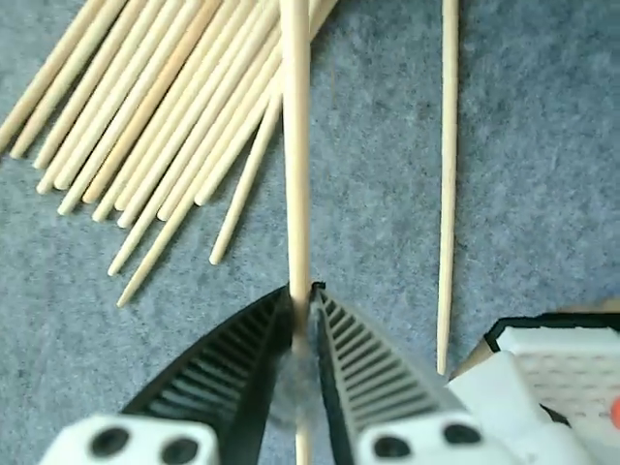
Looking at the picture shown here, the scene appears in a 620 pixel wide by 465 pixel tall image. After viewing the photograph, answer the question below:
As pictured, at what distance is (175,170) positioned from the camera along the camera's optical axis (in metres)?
0.201

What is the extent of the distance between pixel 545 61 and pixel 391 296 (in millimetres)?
118

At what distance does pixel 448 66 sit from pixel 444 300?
0.105 m

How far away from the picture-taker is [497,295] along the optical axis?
0.672ft

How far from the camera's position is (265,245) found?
0.696 feet

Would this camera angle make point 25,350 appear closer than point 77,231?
No

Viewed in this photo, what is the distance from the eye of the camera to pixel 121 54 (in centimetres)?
18.6

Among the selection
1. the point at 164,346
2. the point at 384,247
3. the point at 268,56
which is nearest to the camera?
the point at 268,56

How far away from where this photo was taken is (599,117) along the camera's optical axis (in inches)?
6.80

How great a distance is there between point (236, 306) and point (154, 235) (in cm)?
5.5

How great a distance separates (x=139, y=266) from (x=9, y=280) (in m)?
0.081

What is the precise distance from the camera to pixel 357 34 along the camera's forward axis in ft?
0.567

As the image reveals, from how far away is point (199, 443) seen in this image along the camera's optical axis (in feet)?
0.240

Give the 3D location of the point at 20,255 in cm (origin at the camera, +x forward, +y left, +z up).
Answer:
(23.6, 15.6, -1.3)

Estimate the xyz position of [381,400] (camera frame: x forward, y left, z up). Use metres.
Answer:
(0.088, -0.014, -0.034)

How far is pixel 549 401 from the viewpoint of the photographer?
203 mm

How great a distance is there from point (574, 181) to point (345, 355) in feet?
0.455

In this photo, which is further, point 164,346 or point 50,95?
point 164,346

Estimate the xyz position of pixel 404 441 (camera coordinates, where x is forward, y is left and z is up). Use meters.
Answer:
(0.074, -0.016, -0.035)

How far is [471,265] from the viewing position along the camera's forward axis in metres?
0.201

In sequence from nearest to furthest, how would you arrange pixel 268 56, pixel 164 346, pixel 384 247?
pixel 268 56 → pixel 384 247 → pixel 164 346

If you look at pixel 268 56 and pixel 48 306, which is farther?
pixel 48 306

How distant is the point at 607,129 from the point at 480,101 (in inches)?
2.03
